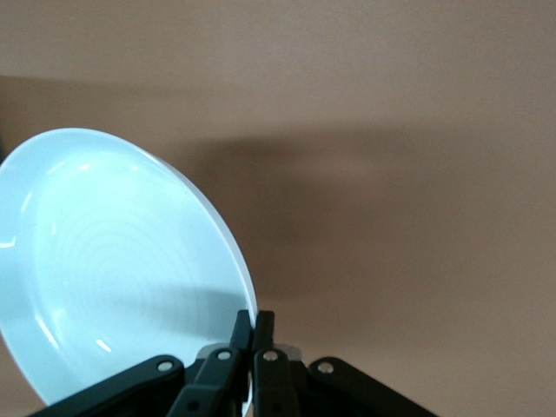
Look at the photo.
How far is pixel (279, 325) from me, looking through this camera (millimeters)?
Roughly 442 mm from the viewpoint.
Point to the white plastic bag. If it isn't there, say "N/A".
N/A
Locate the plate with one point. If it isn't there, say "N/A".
(112, 261)
